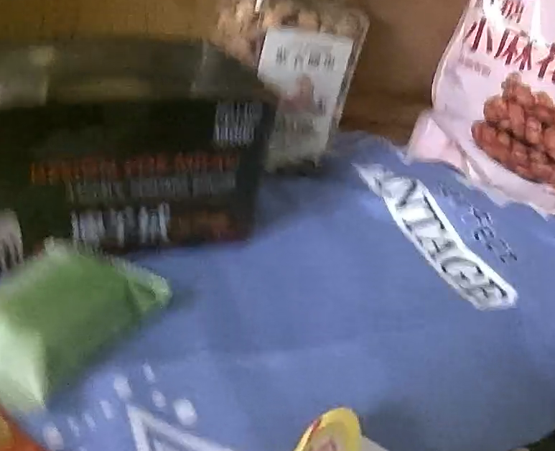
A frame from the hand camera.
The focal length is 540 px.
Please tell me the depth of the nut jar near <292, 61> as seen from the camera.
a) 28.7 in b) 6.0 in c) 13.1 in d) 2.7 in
c
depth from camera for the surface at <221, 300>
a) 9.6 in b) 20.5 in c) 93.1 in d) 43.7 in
a
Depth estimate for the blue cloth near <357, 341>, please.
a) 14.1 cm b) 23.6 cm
b
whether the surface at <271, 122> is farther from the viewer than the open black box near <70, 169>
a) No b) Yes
b
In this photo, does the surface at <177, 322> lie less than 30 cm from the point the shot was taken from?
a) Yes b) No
a
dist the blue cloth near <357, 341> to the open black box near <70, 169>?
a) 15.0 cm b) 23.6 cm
a
